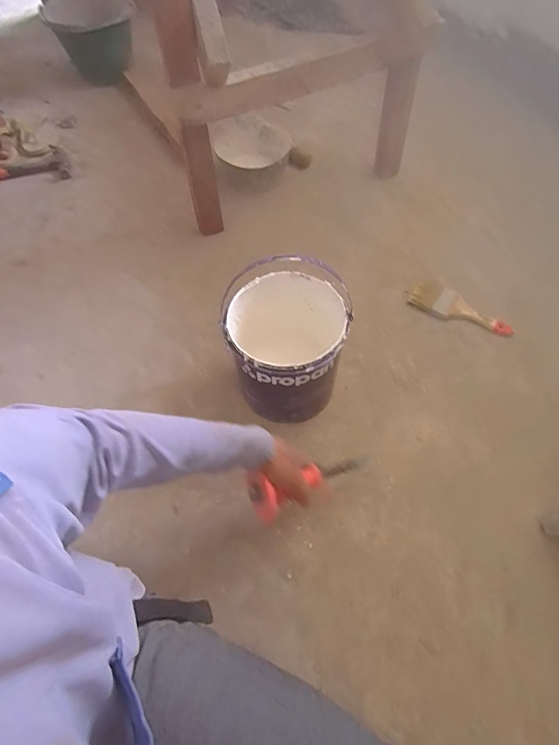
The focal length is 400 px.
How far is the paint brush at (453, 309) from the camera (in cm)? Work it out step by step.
Edge pixels: (412, 289), (513, 334)
True span parallel to the image plane ≈ 22.7 cm
Apparent span = √((513 - 412)² + (334 - 289)²) = 111 px
Distance from the camera = focal length × true span / apparent span = 400 × 22.7 / 111 = 81.8 cm
